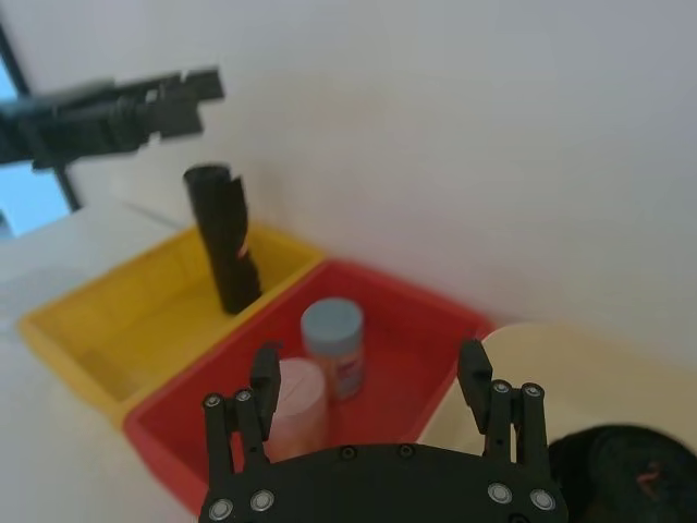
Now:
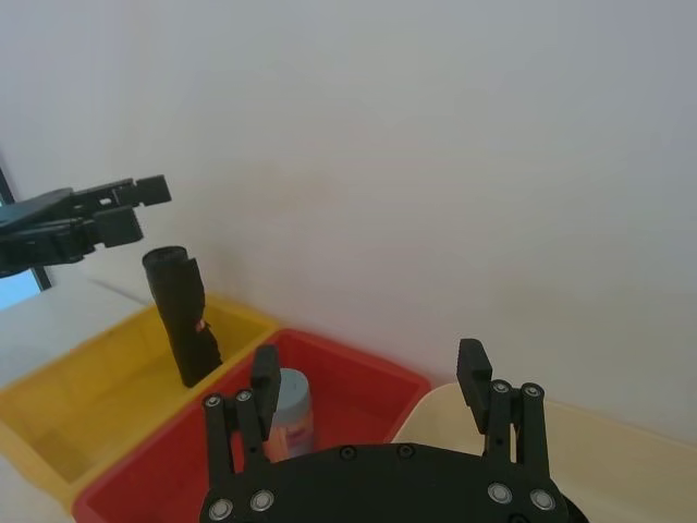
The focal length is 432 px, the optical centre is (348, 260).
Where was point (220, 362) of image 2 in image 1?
[260, 293]
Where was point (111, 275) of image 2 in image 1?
[145, 198]
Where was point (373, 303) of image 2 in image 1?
[432, 234]
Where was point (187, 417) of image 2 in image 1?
[233, 344]
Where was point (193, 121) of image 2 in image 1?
[237, 21]
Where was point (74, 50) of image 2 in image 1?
out of view
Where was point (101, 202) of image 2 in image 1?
[147, 96]
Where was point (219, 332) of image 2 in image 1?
[260, 262]
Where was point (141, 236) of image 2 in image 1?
[201, 128]
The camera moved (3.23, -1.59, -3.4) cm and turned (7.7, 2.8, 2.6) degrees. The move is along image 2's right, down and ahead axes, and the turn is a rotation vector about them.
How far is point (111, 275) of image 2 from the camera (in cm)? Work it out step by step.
In image 1: (145, 198)
Lens distortion: small
Without the rotation = (145, 198) rotated by (-7.7, -2.8, -2.6) degrees = (119, 266)
Parallax in y = 266 - 275 = -9 px, too small to triangulate
Depth by eye: about 70.9 cm
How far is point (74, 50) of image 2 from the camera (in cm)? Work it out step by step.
In image 1: out of view, so can't triangulate
Depth by eye: about 50.8 cm
